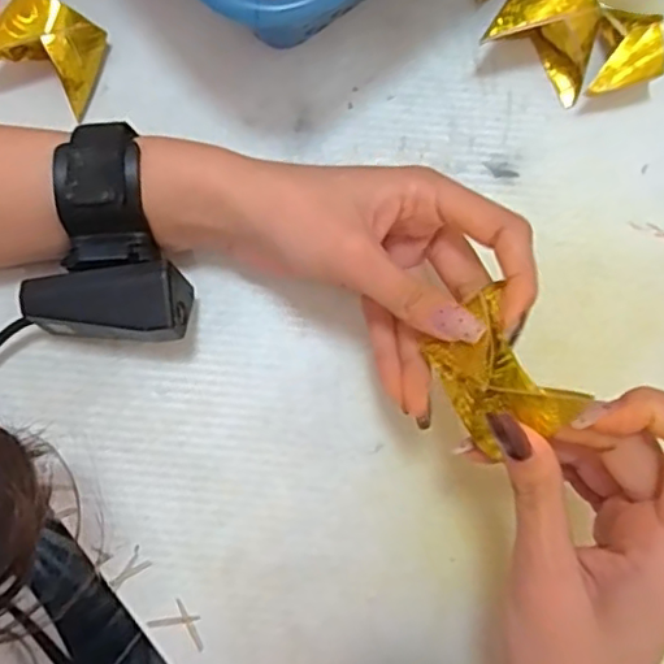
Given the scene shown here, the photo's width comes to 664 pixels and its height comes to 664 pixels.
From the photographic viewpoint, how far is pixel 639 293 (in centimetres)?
36.2

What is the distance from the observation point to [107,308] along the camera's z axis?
1.043 feet

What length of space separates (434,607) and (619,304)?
0.17 meters

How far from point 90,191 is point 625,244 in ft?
0.83

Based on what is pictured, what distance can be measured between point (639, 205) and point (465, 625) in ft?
0.70

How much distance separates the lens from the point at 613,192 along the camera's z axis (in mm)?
366

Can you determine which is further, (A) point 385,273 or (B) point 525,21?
(B) point 525,21

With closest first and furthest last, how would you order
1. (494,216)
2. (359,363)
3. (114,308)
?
(494,216)
(114,308)
(359,363)

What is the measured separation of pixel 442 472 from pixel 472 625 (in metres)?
0.07

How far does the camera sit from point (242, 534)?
343 millimetres

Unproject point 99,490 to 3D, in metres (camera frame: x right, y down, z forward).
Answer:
(-0.107, 0.072, 0.345)

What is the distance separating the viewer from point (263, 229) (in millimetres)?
304

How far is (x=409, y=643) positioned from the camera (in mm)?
340

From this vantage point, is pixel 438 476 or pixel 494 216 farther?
pixel 438 476

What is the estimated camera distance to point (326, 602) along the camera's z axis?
341 millimetres

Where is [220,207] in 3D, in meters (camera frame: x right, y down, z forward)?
(-0.047, -0.052, 0.306)

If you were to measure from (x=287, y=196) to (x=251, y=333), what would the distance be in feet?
0.27

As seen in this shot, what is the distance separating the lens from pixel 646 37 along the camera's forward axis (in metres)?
0.35

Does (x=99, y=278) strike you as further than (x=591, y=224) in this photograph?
No

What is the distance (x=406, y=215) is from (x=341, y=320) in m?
0.08

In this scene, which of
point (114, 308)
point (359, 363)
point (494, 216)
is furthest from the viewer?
point (359, 363)

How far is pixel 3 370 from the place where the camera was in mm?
352

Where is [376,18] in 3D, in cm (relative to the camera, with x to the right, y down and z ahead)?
(2.3, -16.6, 38.0)
